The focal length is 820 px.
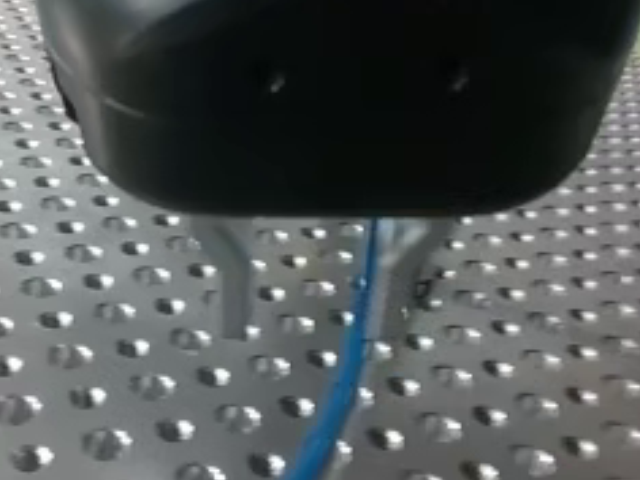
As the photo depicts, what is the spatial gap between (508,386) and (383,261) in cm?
5.6

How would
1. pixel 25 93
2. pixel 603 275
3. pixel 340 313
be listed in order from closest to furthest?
1. pixel 340 313
2. pixel 603 275
3. pixel 25 93

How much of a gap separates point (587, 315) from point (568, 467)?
71mm

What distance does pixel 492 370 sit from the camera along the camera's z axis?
20.7 centimetres

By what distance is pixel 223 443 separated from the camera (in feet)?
0.532

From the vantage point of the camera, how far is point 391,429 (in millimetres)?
177

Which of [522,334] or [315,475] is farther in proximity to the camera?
[522,334]

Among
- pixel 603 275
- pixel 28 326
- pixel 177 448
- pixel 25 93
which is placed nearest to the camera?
pixel 177 448

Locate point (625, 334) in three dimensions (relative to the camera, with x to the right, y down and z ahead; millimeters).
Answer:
(83, 26, 233)

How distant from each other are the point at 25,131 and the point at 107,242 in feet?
0.255

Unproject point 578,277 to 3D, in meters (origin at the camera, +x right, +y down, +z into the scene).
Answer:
(0.078, 0.012, 0.258)

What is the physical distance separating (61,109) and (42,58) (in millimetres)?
57

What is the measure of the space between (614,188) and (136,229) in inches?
7.72

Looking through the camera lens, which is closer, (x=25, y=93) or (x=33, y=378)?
(x=33, y=378)

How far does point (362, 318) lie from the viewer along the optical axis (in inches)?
8.41

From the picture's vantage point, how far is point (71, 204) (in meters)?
0.237

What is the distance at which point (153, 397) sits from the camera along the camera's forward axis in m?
0.171

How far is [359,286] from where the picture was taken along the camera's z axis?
23.0cm

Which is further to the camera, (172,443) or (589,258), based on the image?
(589,258)

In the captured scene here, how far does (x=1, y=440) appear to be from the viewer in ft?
0.492

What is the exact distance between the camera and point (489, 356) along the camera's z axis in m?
0.210

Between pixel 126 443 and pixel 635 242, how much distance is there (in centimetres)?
20.0

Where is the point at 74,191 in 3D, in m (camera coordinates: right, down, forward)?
(-0.074, -0.015, 0.243)
